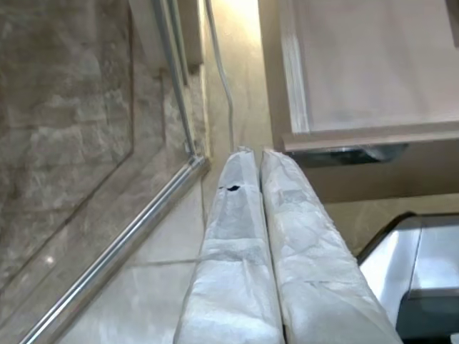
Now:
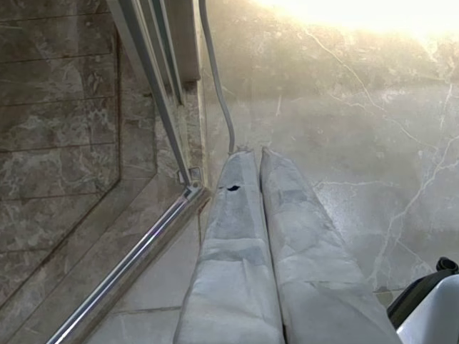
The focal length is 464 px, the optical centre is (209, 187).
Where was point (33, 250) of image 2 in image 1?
[57, 211]
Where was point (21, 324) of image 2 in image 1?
[47, 273]
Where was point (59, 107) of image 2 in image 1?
[79, 88]
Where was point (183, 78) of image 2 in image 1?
[189, 63]
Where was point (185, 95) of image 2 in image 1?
[190, 78]
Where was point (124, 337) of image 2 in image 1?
[136, 286]
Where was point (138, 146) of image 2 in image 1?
[148, 122]
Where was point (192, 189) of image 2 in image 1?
[196, 158]
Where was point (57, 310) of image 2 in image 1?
[79, 261]
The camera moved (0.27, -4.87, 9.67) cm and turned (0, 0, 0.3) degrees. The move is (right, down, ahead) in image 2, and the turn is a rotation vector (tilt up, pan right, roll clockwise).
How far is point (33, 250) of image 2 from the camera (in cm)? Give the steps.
In image 1: (57, 211)
Lens distortion: small
Without the rotation = (57, 211) rotated by (0, 0, -0.3) degrees = (57, 212)
Shift in y = 212 - 250 = -38 px
Pixels from centre = 212 - 187 = 25 px
Depth = (focal length × move down - pixels from centre × move ahead) / shift = (464 × (-4.87) - 25 × 9.67) / (-38) = (-2259.68 - 241.75) / (-38) = -2501.43 / (-38) = 65.8 cm
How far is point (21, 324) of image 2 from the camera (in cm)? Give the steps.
In image 1: (47, 273)
Lens distortion: small
Without the rotation = (47, 273) rotated by (0, 0, -0.3) degrees = (47, 274)
Shift in y = 274 - 324 = -50 px
Pixels from centre = 274 - 187 = 87 px
Depth = (focal length × move down - pixels from centre × move ahead) / shift = (464 × (-4.87) - 87 × 9.67) / (-50) = (-2259.68 - 841.29) / (-50) = -3100.97 / (-50) = 62.0 cm
